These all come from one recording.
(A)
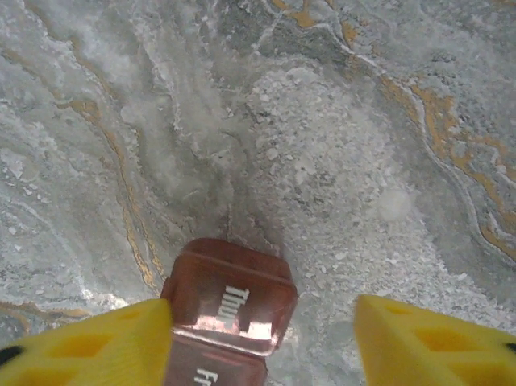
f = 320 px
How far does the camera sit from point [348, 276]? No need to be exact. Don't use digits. one hundred nineteen millimetres
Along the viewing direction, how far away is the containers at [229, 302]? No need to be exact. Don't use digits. ninety-two millimetres
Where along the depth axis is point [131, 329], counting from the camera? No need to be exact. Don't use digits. seventy-one millimetres
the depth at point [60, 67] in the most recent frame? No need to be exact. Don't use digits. one hundred five millimetres
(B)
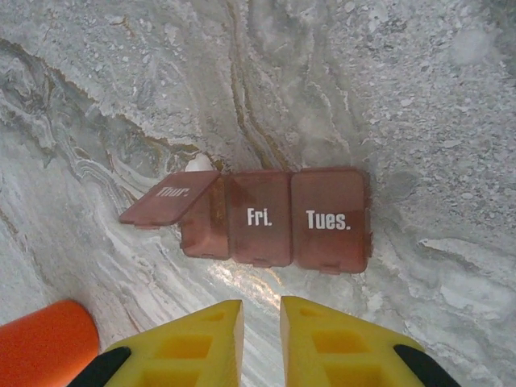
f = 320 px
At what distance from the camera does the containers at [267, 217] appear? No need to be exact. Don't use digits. one hundred twenty-nine millimetres
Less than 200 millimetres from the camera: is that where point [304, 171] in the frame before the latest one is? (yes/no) yes
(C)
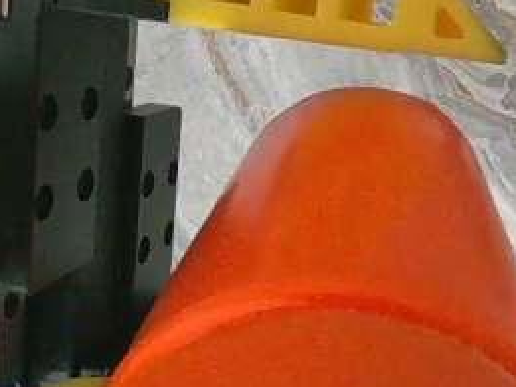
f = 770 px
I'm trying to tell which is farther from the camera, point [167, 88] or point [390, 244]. point [167, 88]
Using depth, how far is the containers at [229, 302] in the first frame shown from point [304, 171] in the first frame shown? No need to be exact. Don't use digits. fifty millimetres
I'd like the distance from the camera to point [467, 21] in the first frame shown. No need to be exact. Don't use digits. one hundred one millimetres
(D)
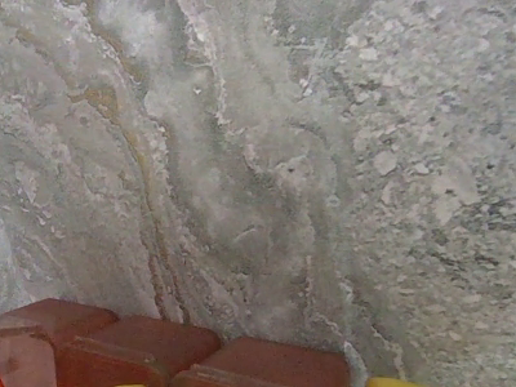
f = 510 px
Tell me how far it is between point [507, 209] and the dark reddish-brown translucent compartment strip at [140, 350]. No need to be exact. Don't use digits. seventy millimetres
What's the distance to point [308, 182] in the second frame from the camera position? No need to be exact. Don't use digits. one hundred twenty-one millimetres
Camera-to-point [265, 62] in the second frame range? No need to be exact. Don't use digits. one hundred forty-six millimetres
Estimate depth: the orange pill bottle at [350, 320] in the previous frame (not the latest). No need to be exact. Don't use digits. seventy-one millimetres
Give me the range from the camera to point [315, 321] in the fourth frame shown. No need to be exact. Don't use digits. one hundred millimetres
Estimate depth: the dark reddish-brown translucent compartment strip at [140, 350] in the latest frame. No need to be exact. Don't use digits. ninety-six millimetres
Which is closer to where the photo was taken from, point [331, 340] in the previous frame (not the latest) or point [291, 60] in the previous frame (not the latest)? point [331, 340] in the previous frame (not the latest)
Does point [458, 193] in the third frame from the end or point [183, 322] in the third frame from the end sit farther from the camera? point [458, 193] in the third frame from the end
